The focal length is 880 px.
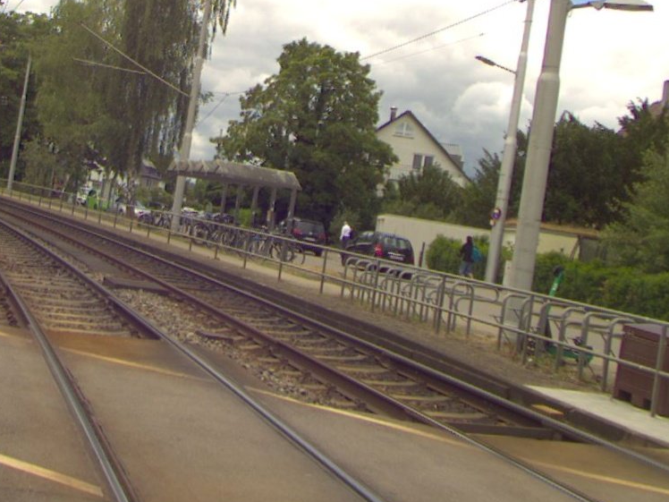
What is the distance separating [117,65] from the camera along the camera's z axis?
38434 mm

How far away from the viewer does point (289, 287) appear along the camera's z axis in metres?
17.8

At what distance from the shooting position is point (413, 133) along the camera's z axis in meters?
70.3

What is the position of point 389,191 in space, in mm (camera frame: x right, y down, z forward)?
(3297, -3741, 58990)

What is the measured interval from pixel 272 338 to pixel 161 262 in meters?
10.8

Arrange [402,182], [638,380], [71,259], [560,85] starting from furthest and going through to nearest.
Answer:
[402,182] → [71,259] → [560,85] → [638,380]

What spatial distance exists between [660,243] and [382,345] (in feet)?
63.4

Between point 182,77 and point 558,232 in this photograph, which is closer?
point 182,77

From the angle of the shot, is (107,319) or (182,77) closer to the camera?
(107,319)

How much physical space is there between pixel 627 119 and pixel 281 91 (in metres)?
20.3

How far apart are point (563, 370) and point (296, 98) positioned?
150ft

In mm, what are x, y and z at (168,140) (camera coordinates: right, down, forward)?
(-7541, -4817, 39533)

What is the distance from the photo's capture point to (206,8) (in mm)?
33078

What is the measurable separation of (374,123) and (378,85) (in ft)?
9.22

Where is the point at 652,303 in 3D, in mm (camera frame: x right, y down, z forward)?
(8543, 1319, 27139)

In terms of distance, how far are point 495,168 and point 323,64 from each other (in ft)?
47.0

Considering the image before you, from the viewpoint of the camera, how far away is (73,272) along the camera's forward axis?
15.6m

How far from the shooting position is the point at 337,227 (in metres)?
53.8

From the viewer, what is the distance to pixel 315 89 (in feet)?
188

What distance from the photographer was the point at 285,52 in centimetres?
5929

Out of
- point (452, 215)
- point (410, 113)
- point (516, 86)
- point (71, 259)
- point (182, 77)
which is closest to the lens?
point (71, 259)

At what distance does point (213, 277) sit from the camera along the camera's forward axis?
19883mm
